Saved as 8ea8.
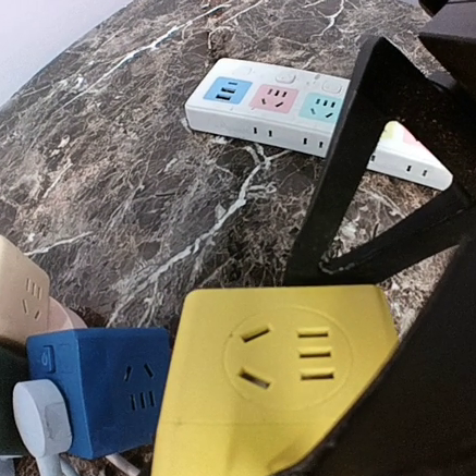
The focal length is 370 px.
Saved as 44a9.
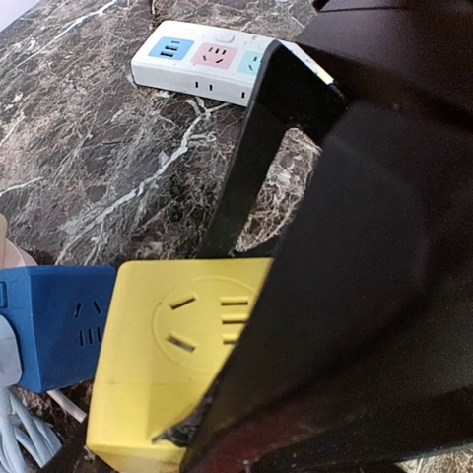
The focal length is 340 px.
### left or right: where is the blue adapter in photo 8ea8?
left

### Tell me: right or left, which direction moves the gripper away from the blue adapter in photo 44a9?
right

